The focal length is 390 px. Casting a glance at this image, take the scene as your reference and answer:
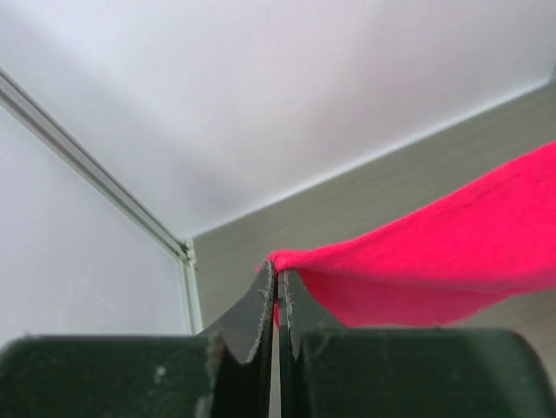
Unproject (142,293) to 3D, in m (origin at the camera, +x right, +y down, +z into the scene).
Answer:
(-0.245, 0.154, 0.706)

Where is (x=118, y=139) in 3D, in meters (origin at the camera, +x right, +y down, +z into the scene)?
(-0.285, -0.124, 0.702)

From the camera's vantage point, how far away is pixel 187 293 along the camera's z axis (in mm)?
848

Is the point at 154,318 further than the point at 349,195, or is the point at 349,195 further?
the point at 349,195

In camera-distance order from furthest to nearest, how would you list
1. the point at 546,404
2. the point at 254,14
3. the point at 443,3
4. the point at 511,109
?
1. the point at 511,109
2. the point at 443,3
3. the point at 254,14
4. the point at 546,404

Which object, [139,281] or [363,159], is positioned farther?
[363,159]

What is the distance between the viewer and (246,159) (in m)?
0.804

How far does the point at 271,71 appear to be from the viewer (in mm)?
675

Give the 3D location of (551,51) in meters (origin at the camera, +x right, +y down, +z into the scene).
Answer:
(0.562, -0.324, 0.786)

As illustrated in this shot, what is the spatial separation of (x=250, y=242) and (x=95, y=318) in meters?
0.364

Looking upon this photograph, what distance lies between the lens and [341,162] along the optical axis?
87.3 centimetres

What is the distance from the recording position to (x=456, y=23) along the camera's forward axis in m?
0.689

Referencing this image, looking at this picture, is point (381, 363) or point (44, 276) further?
point (44, 276)

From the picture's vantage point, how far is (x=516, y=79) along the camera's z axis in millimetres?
818

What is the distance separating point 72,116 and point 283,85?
359 mm

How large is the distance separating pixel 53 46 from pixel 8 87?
9.0 cm

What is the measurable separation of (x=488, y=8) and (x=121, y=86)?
64.6cm

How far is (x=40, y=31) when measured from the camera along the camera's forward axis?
1.811ft

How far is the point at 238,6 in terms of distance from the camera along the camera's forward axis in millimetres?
588

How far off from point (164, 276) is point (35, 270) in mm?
339

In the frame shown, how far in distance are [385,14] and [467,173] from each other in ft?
1.125

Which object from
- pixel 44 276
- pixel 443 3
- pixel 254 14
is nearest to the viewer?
pixel 44 276

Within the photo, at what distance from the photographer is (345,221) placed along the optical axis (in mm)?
797
